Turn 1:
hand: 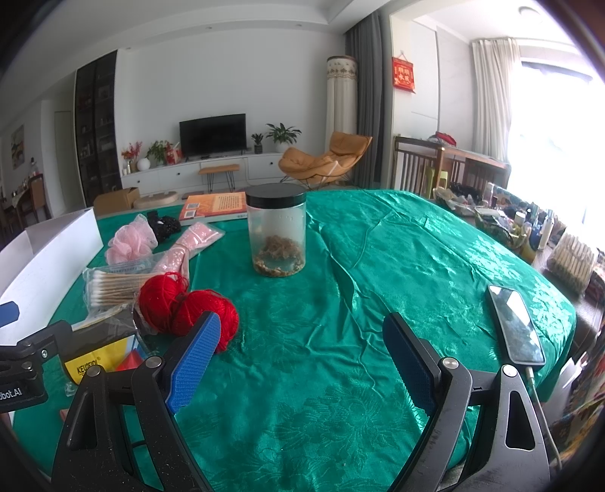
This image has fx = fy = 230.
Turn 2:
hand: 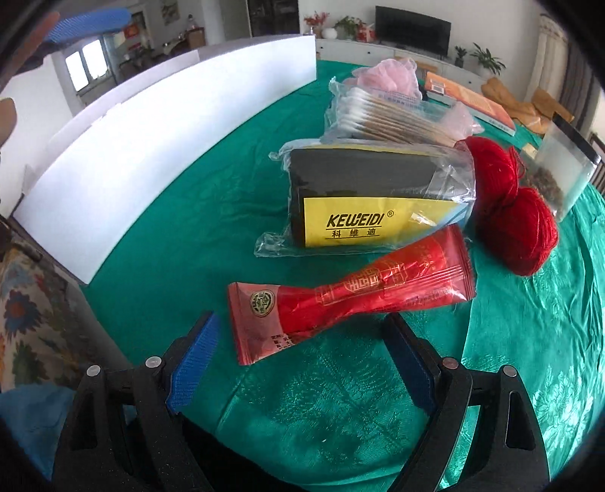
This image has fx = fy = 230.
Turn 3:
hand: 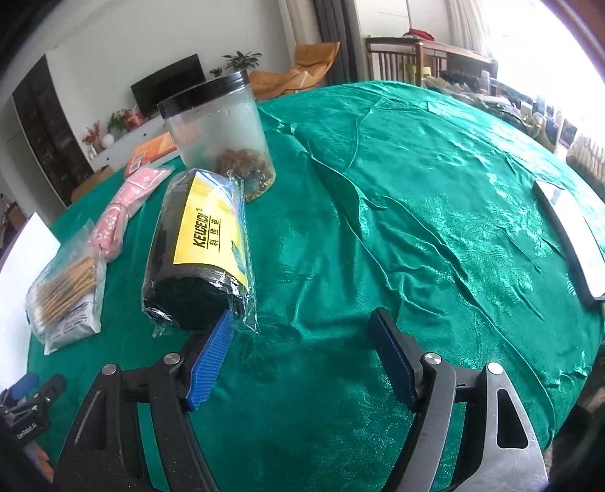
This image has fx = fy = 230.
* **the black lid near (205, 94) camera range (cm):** 13.3
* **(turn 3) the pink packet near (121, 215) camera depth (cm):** 21.4
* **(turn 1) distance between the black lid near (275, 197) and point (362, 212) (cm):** 34.4
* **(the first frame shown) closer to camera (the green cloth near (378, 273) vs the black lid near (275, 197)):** black lid
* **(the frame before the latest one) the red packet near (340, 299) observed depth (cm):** 9.9
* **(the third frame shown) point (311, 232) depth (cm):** 17.0
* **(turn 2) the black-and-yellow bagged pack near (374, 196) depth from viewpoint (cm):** 10.4
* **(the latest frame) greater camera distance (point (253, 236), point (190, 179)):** point (253, 236)
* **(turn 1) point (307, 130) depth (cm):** 278.0
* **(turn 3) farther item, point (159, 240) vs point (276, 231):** point (276, 231)
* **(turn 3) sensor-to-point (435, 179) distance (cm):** 18.9
